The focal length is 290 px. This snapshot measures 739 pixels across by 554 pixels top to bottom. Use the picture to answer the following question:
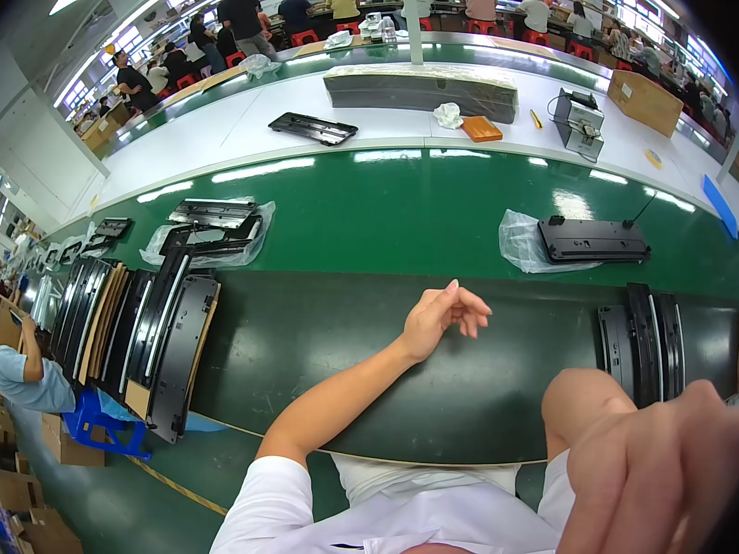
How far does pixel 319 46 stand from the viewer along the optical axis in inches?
51.22

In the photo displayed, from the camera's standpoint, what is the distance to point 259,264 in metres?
0.614

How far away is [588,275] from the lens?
47.8 centimetres

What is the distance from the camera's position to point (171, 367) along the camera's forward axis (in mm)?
448

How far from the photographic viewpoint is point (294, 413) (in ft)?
1.134

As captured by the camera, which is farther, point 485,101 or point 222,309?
point 485,101

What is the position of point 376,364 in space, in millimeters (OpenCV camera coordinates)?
(10, 119, 374)

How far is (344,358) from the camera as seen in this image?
47.8 centimetres

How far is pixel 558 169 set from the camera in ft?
2.462

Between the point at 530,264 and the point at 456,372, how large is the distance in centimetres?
25.9

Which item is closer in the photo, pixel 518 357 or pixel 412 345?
pixel 412 345

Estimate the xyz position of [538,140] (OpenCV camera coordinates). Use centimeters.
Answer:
(52.5, -42.2, 68.6)

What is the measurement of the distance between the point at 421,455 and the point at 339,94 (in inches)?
40.57

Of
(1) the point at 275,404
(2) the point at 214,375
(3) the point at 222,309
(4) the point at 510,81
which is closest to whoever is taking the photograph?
(1) the point at 275,404

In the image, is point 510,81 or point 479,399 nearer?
point 479,399

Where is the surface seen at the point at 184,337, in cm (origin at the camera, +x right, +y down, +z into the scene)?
(-37.5, 12.0, 47.7)

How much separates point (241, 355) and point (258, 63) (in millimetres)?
1631

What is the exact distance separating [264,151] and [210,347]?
0.623 meters

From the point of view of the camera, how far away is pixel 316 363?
48.1 cm

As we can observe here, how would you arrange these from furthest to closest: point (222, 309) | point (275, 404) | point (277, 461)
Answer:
point (222, 309) → point (275, 404) → point (277, 461)

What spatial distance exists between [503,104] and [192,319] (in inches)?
39.39

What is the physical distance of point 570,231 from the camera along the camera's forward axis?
50.6cm

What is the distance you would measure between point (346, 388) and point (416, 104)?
850 mm
